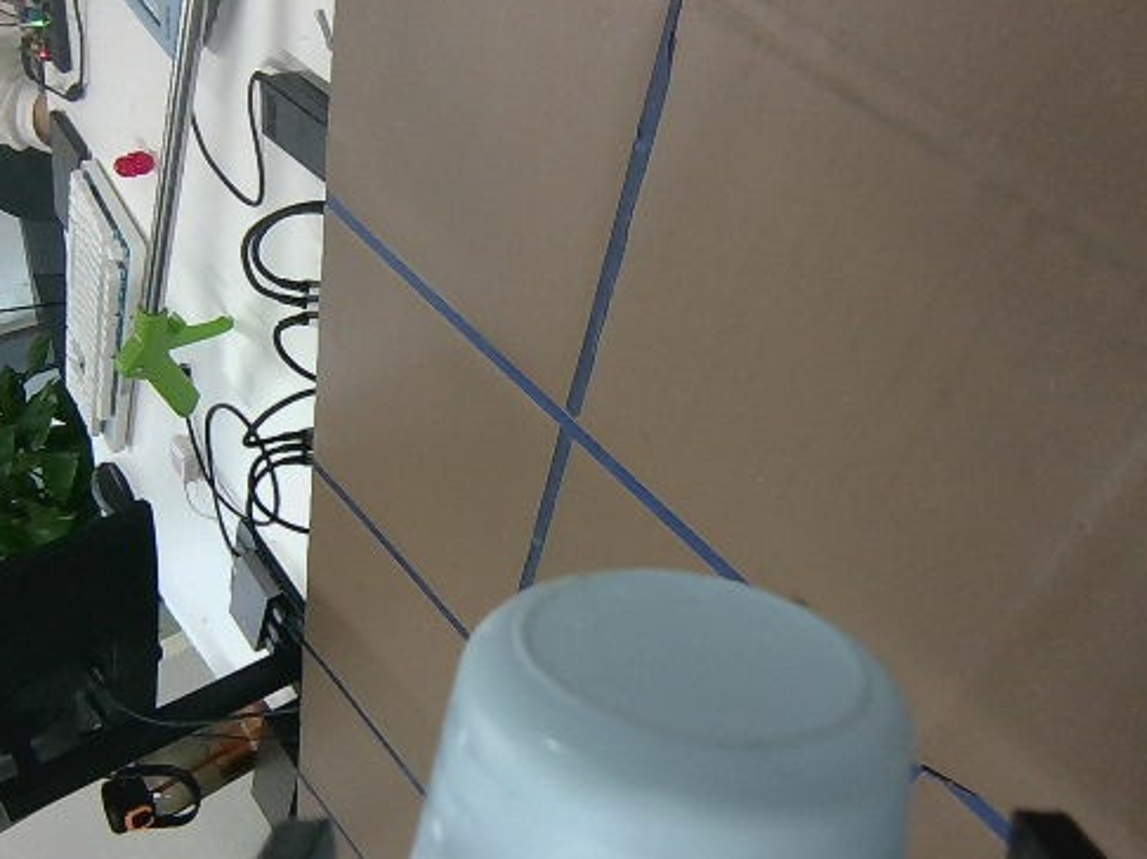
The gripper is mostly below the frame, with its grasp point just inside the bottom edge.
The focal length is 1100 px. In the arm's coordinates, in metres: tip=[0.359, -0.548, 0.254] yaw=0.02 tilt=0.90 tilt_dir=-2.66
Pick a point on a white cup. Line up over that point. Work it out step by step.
White cup: pixel (664, 820)
Spot straight below the gripper: (663, 838)
Error right in the image ≈ 0.006 m
Error up in the image ≈ 0.013 m
Image right, in the arm's axes = (cos(yaw), sin(yaw)) = (cos(0.02), sin(0.02)) = (1.000, 0.020)
Image up, in the arm's axes = (-sin(yaw), cos(yaw)) = (-0.020, 1.000)
Move = error right · image right + error up · image up = 0.006 · (1.000, 0.020) + 0.013 · (-0.020, 1.000) = (0.006, 0.013) m
New position = tip + move = (0.359, -0.548) + (0.006, 0.013) = (0.365, -0.535) m
Length of the move = √(0.006² + 0.013²) = 0.014 m
Lined up to begin with (within 0.02 m)? 0.014 < 0.02, so yes
